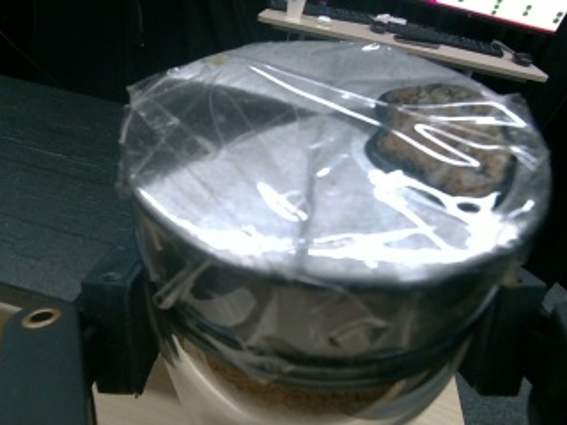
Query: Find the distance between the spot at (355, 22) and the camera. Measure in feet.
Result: approximately 5.0 ft
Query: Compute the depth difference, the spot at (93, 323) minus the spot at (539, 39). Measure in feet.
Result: approximately -4.6 ft
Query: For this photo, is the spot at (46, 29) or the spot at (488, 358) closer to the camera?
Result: the spot at (488, 358)
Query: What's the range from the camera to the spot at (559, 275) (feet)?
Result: approximately 4.3 ft
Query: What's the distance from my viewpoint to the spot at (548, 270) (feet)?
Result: approximately 4.2 ft
